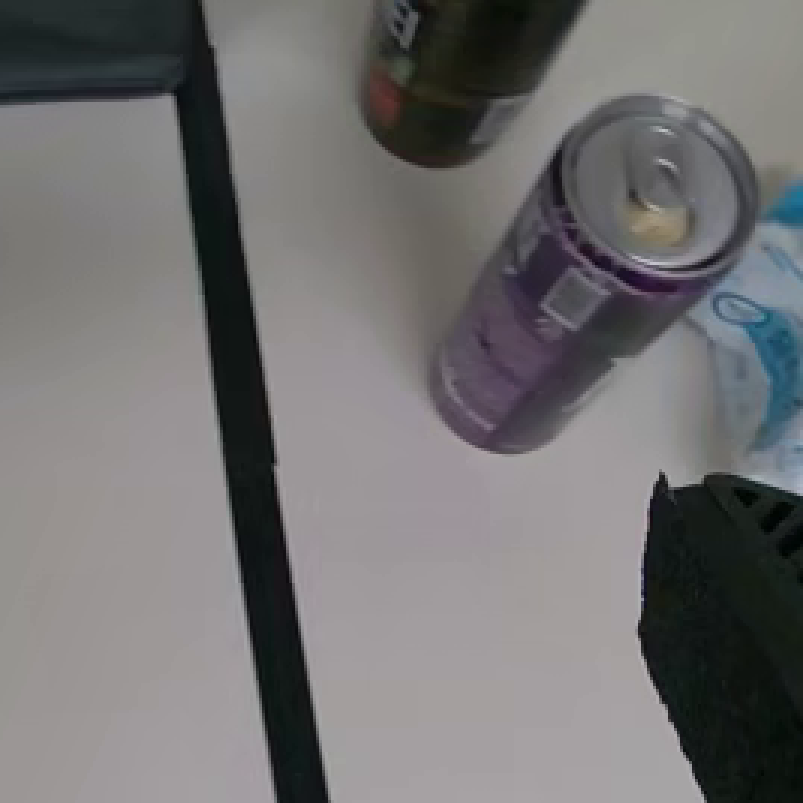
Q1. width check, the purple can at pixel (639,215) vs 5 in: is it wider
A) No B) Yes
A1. A)

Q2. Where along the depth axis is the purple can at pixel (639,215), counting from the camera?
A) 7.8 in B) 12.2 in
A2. B)

